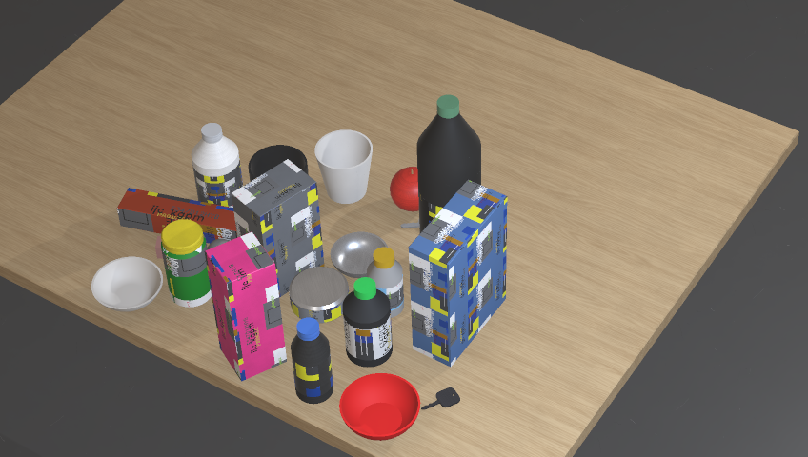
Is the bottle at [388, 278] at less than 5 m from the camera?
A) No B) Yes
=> B)
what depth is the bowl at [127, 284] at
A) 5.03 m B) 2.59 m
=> B)
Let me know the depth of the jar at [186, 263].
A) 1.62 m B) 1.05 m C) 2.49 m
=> C)
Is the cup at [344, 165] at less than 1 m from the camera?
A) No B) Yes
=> A)
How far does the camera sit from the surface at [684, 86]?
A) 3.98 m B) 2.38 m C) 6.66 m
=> A)
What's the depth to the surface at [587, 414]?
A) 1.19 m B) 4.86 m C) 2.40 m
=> C)
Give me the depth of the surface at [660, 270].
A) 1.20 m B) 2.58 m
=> B)
